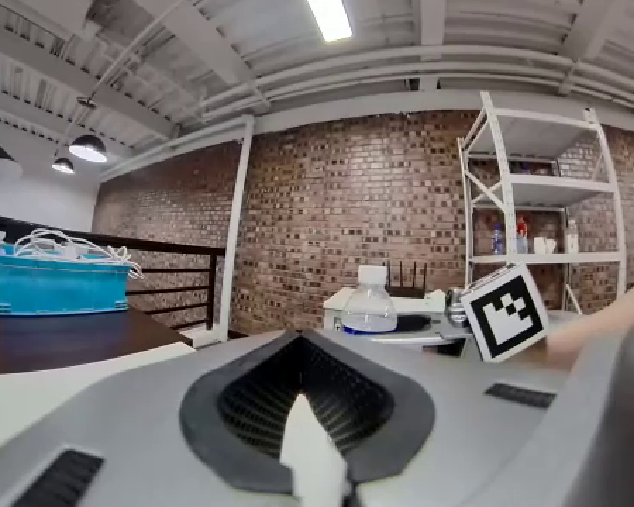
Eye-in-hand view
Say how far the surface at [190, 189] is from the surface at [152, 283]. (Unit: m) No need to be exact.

about 1.2 m

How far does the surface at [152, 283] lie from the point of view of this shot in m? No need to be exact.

about 2.1 m

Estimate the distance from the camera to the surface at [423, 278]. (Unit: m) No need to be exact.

about 1.5 m

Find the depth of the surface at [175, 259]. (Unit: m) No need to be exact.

about 2.0 m

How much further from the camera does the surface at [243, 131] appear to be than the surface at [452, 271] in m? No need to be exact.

about 0.3 m

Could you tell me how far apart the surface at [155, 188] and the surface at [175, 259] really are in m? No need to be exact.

about 1.0 m

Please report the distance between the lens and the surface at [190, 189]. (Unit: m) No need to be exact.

about 2.0 m

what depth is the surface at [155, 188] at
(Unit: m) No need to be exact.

about 2.1 m

